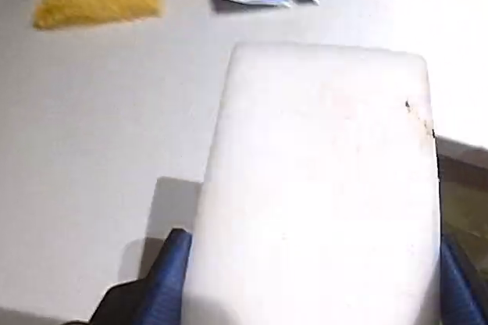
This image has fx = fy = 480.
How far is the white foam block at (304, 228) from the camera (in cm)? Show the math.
Actual size ≈ 5.9 cm
Edges: (194, 220), (439, 239)
Size in pixels = √((439 - 194)² + (239 - 220)²) = 246 px
Distance = focal length · actual size / size in pixels = 480 · 5.9 / 246 = 11.5 cm
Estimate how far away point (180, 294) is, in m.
0.101
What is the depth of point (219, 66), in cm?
29.9
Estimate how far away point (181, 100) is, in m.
0.278
